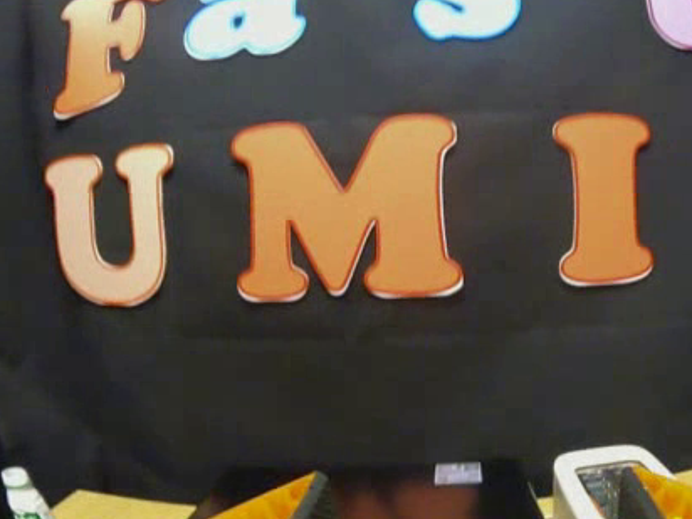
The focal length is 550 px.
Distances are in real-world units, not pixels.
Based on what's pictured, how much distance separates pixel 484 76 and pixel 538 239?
0.307 meters

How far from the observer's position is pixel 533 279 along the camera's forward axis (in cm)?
78.5

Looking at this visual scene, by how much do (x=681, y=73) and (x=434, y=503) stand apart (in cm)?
83.7

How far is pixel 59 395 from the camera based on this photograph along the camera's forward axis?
977mm

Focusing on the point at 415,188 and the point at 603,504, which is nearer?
the point at 603,504

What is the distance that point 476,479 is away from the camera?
46.6 centimetres

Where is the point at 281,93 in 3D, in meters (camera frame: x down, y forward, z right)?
(-0.307, 0.860, -0.115)

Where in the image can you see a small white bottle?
(32, 518)

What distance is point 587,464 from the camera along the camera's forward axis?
52.5 centimetres

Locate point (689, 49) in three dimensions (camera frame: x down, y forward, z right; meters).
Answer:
(-0.425, 0.746, 0.569)

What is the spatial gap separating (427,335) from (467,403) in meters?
0.138

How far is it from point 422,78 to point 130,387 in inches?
30.87

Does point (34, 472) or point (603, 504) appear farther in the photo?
point (34, 472)

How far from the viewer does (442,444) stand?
2.646ft

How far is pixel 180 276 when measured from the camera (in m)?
0.886

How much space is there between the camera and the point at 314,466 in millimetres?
844

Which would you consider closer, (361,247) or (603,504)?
(603,504)

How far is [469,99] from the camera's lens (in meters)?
0.804
